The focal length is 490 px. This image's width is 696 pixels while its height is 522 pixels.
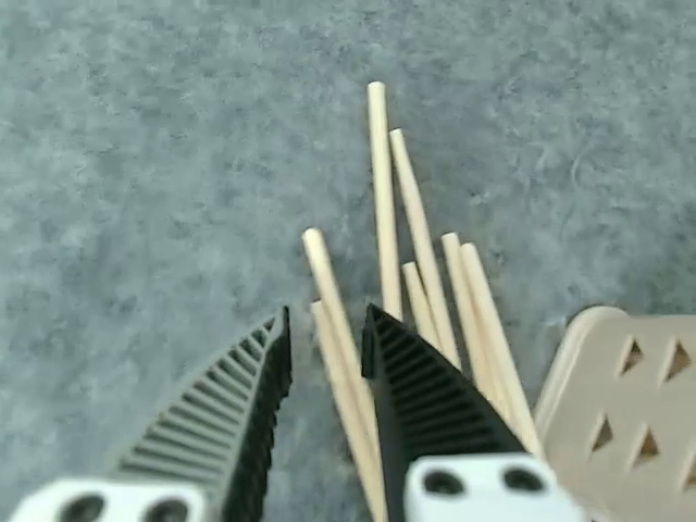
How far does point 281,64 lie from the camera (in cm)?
17.3

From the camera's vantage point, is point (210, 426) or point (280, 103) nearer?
point (210, 426)

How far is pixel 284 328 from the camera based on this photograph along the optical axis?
0.125 m

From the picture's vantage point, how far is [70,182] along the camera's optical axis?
152mm

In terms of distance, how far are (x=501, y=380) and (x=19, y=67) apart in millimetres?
183

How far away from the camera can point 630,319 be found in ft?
0.555

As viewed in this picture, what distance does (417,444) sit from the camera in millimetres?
85

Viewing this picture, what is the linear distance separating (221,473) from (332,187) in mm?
110

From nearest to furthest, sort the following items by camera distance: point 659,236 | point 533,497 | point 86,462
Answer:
point 533,497 < point 86,462 < point 659,236

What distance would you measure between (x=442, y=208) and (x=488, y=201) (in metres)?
0.020

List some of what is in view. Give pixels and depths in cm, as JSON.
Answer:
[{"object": "loose chopsticks", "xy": [382, 196], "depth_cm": 17.1}, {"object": "basket", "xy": [658, 398], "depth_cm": 14.1}]

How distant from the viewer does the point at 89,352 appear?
146mm

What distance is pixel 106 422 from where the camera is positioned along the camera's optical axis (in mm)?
145

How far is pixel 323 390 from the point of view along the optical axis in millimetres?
161

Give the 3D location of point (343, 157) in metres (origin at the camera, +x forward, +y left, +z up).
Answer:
(0.173, -0.001, 0.036)

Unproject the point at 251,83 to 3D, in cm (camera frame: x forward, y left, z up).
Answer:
(16.9, 3.0, 6.0)

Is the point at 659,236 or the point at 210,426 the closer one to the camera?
the point at 210,426

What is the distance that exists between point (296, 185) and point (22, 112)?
8.6 cm
